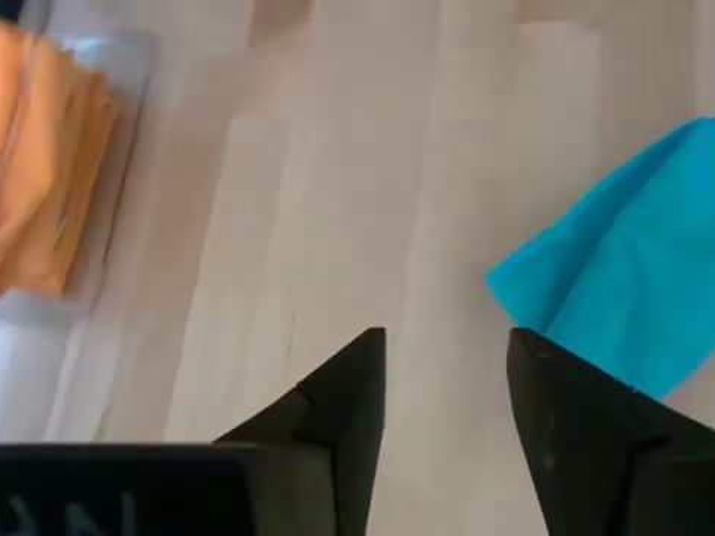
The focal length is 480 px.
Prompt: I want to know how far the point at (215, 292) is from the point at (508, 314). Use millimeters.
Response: around 182 millimeters

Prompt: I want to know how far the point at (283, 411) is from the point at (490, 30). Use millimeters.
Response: around 287 millimeters

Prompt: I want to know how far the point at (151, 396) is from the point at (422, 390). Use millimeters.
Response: around 175 millimeters

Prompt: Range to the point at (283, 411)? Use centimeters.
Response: around 6.9 centimeters

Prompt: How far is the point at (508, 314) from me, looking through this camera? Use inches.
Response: around 9.6 inches

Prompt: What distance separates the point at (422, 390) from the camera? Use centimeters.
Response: around 25.3 centimeters

